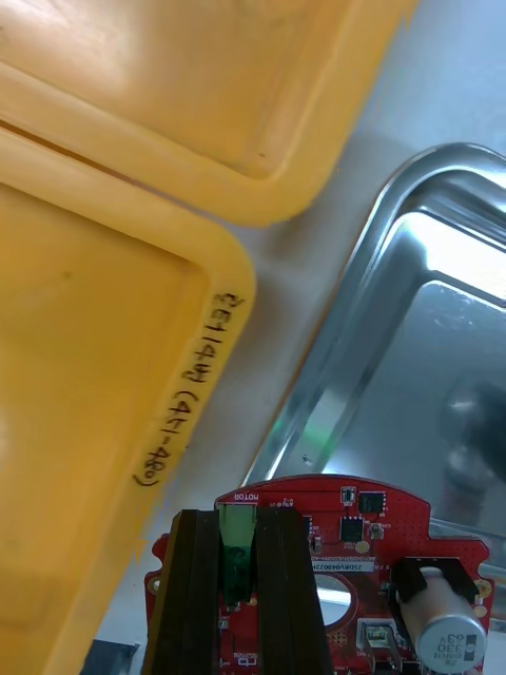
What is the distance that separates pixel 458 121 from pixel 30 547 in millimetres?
332

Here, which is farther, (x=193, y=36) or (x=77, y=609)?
(x=77, y=609)

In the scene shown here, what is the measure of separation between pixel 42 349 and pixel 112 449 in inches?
2.70

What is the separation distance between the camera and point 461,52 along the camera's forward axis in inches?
7.42

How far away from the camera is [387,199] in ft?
0.675

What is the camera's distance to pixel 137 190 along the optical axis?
0.424ft

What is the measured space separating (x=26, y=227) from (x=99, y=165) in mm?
82

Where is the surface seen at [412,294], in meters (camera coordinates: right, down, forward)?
(0.092, -0.018, 0.224)

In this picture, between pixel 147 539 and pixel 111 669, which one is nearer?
pixel 147 539

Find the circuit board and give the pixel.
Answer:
[349, 517]

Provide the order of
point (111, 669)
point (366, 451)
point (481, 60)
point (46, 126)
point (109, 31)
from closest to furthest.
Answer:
point (46, 126)
point (109, 31)
point (481, 60)
point (366, 451)
point (111, 669)

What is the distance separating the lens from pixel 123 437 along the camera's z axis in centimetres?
23.1

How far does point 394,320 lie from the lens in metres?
0.228

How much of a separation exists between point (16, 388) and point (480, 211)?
255 millimetres

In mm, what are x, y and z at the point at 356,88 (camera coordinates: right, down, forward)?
(35, -74, 127)

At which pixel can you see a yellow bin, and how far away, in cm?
(226,316), 14.6 cm

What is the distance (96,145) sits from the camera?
12.3 centimetres

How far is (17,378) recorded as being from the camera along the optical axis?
212 mm

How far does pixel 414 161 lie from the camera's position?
197mm
